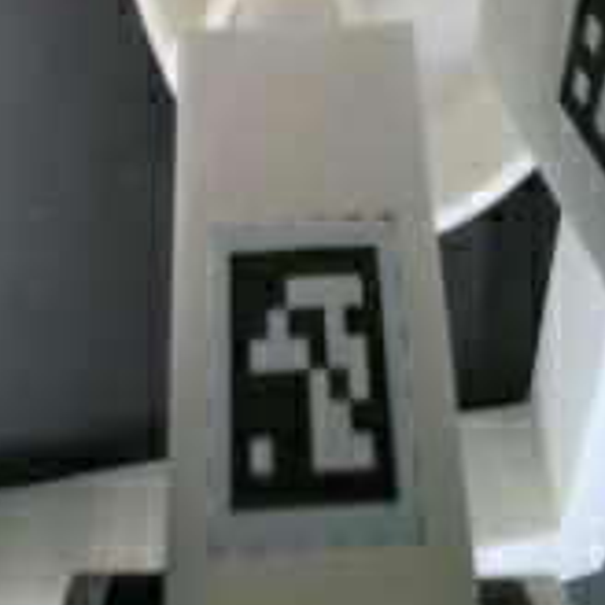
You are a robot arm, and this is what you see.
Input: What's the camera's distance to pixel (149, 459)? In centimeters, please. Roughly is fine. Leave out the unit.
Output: 21
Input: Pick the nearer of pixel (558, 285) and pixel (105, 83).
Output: pixel (105, 83)
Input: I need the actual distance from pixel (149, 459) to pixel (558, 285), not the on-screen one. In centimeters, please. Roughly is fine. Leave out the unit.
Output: 14
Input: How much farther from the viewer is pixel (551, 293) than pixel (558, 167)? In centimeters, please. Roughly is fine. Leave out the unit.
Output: 9
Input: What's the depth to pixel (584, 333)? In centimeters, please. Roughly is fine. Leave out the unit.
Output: 16
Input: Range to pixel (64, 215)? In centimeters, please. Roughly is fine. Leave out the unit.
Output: 16
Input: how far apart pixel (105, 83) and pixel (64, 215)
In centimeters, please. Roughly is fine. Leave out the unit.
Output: 3
